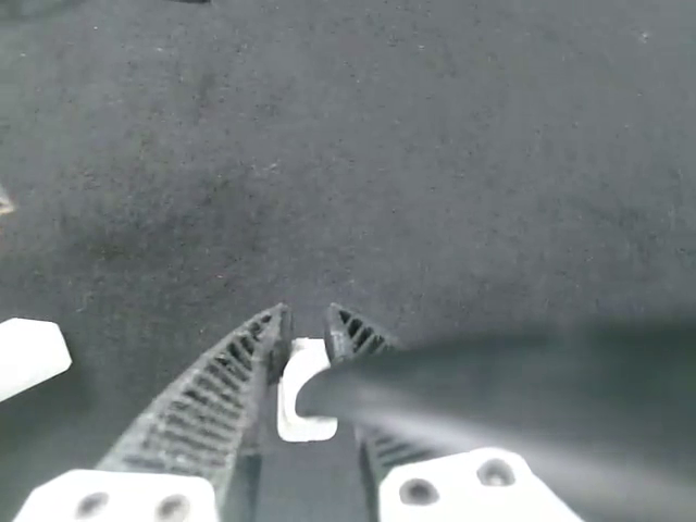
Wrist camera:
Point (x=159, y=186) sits 21.7cm from the camera.
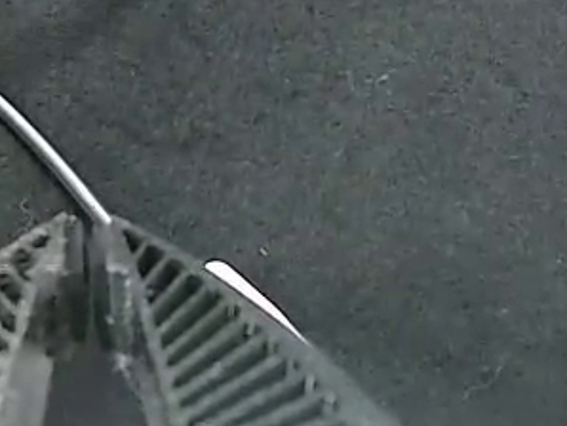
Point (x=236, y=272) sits 20.7cm from the camera.
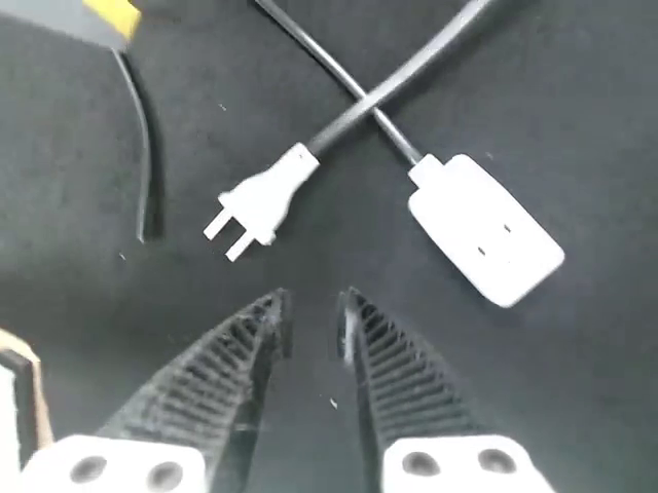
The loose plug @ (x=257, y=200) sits 18.0cm from the camera.
